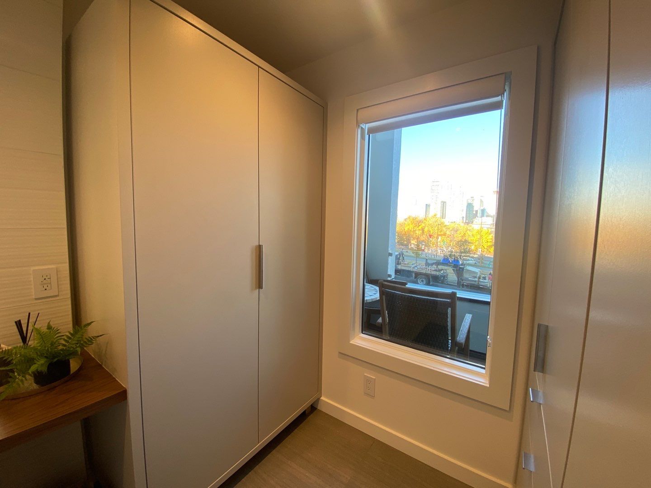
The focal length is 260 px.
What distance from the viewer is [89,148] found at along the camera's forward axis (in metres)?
1.05

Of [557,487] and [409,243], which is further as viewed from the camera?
[409,243]

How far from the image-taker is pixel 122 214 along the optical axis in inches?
34.9

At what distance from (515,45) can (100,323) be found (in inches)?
88.0

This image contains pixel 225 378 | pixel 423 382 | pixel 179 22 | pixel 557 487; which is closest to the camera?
pixel 557 487

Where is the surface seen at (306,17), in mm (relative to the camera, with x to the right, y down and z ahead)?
(-104, -1252, 1417)

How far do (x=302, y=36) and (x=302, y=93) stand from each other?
13.8 inches

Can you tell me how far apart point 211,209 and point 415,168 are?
1.20 m

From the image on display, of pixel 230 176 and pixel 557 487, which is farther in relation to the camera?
pixel 230 176

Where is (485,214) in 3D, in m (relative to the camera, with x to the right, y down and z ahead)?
(0.86, -0.16, 1.37)

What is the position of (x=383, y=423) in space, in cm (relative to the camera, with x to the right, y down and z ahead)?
(38, 118, 168)

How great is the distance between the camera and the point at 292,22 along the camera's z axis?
145cm

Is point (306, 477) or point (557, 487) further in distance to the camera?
point (306, 477)

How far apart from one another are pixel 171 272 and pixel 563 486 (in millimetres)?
1260

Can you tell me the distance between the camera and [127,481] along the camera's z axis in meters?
1.02

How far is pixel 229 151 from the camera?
119 centimetres

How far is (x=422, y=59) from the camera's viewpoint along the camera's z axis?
4.66ft

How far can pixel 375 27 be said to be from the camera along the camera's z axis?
58.4 inches

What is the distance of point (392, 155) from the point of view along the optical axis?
1674 millimetres

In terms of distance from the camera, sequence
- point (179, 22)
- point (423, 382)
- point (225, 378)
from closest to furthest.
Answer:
point (179, 22)
point (225, 378)
point (423, 382)

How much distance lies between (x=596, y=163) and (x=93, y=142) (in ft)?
5.11

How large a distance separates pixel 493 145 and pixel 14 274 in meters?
2.29

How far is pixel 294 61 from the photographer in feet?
6.02
